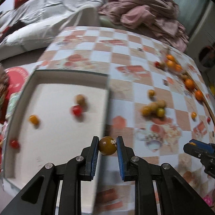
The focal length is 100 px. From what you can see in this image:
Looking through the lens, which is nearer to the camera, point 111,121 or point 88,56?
point 111,121

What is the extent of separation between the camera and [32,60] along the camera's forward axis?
3.263ft

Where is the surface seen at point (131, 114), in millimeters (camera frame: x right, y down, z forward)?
(56, 15, 229)

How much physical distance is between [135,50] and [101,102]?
275 millimetres

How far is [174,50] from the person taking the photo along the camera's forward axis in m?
0.418

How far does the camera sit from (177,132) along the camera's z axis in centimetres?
22.1

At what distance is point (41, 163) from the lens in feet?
0.498

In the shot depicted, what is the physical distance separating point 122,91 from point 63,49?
275mm

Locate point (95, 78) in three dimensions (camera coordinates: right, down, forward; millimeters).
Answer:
(-29, -70, 237)

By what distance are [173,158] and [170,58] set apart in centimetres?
36.5

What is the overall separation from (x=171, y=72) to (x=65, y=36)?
480mm

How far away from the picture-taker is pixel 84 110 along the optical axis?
0.215 metres

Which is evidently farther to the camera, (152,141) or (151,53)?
(151,53)

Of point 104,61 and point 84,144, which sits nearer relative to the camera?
point 84,144

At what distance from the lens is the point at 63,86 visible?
0.778ft

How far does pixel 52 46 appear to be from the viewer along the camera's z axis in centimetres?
31.6

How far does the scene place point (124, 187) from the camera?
15.7 cm
